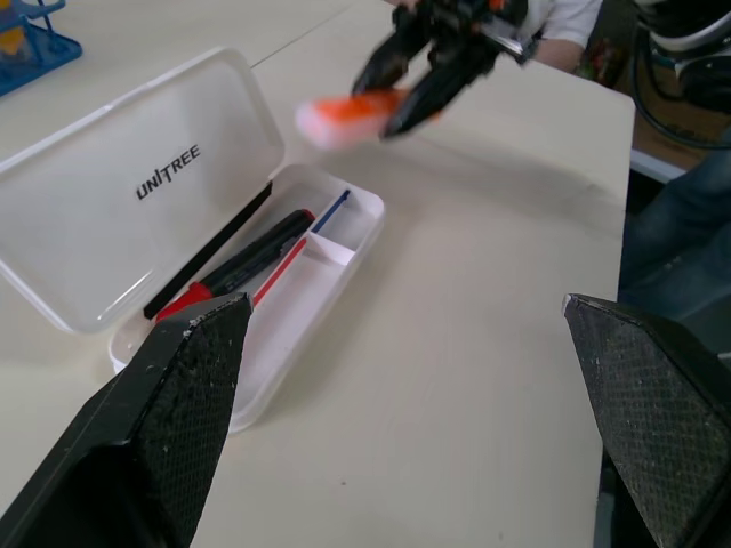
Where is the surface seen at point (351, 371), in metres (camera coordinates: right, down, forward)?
(-0.008, 0.056, 0.261)

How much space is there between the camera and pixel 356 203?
339 mm

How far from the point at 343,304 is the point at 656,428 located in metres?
0.23

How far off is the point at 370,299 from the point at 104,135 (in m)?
0.17

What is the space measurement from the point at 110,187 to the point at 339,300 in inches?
5.66

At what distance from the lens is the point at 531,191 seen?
41.0 cm

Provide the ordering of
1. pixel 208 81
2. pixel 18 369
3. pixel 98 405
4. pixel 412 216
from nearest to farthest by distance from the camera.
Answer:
pixel 98 405
pixel 18 369
pixel 208 81
pixel 412 216

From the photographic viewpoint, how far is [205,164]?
0.935ft

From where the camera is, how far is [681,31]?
311 mm

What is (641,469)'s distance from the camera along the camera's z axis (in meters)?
0.07

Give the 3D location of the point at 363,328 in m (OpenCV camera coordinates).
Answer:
(-0.001, 0.033, 0.282)

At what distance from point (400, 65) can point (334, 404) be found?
231mm

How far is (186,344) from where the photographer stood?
0.07m

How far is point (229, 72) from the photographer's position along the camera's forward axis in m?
0.29

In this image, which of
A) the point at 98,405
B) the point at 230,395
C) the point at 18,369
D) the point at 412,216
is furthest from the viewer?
the point at 412,216

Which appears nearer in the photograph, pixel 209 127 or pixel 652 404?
pixel 652 404

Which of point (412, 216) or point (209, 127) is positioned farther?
point (412, 216)

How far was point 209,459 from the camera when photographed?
7.6cm

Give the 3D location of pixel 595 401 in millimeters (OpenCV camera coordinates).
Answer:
(46, 25, 90)

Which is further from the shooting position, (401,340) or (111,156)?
(401,340)

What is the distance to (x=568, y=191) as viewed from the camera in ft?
1.39

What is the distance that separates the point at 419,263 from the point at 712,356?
259mm

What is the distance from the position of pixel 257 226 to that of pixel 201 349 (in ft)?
0.82
